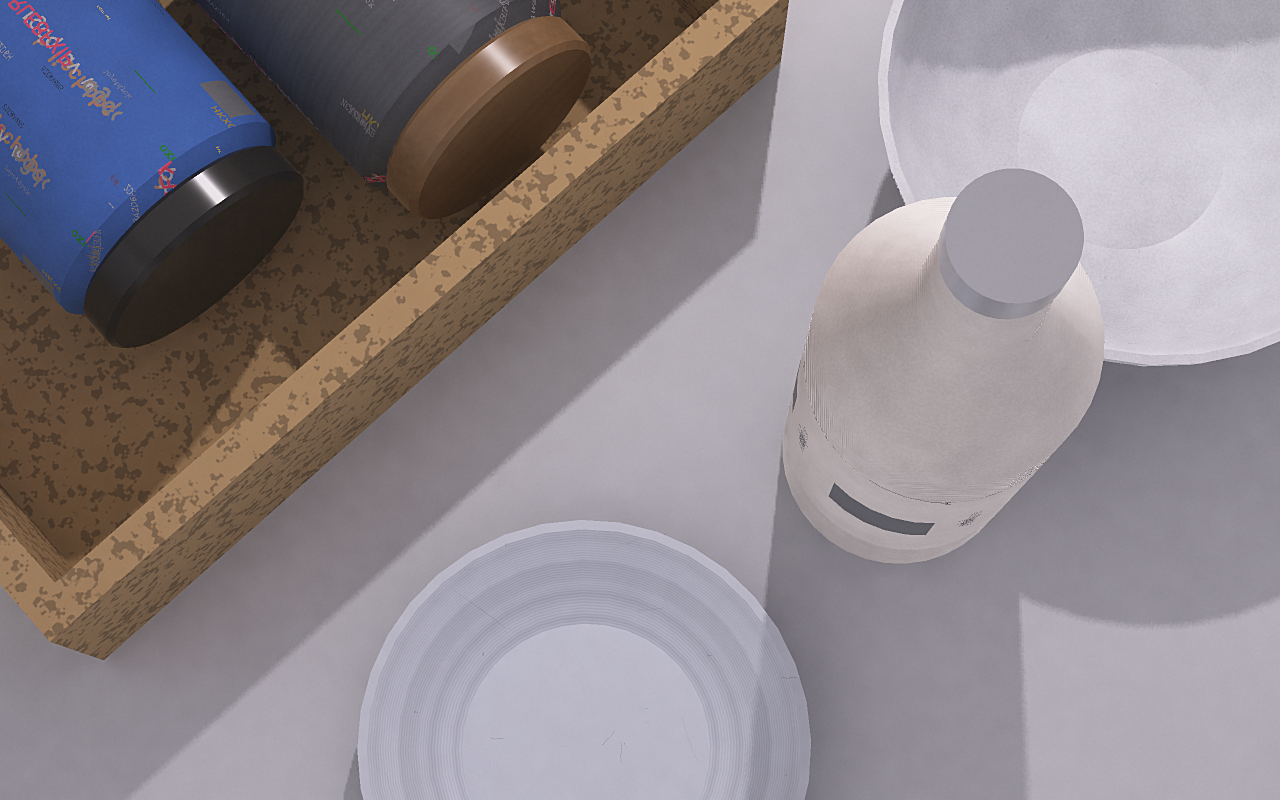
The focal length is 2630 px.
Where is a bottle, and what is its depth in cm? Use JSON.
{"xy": [942, 367], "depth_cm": 63.3}
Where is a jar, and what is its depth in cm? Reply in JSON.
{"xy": [131, 166], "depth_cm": 79.0}
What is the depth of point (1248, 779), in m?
0.844
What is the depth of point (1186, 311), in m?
0.850
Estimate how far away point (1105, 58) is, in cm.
88.2
